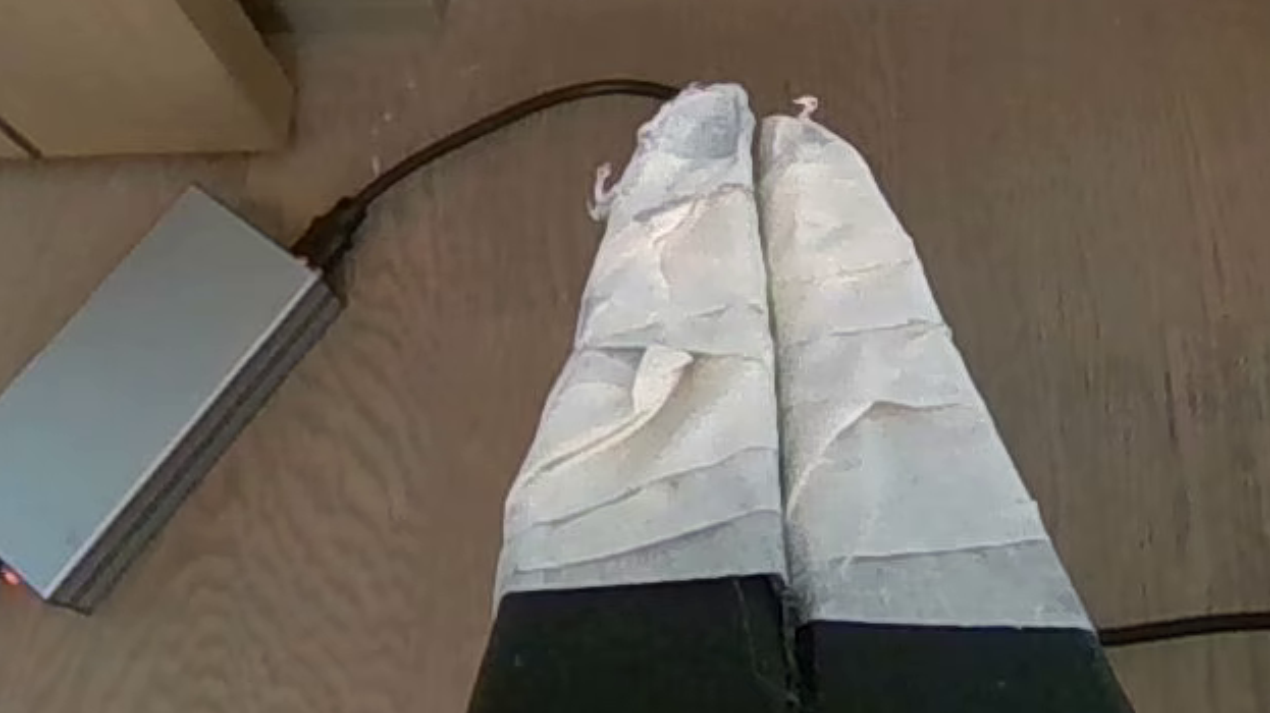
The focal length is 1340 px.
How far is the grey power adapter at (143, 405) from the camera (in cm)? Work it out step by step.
Real size: about 10.7 cm
Opposite edges: (59, 333), (213, 464)
Apparent size = sqrt((213 - 59)^2 + (464 - 333)^2) = 202 px
Distance from the camera = focal length * real size / apparent size = 1340 * 10.7 / 202 = 71.0 cm
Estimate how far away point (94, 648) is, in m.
0.693
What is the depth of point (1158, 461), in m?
0.698
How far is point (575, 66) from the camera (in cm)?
82.7
